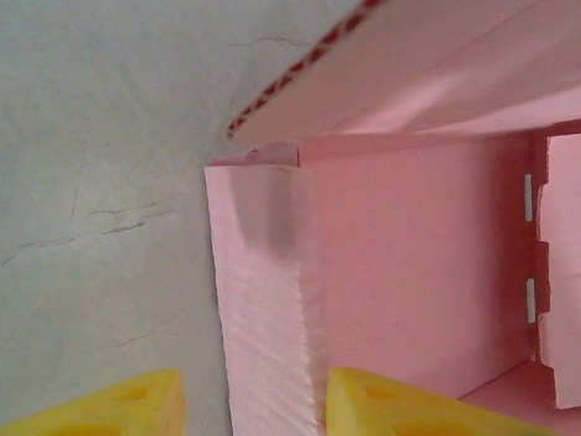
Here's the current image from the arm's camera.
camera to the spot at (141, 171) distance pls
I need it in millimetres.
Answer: 112
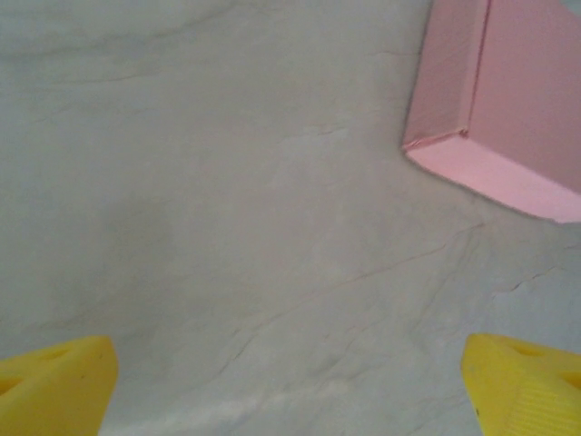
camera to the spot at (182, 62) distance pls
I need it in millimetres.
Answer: 161
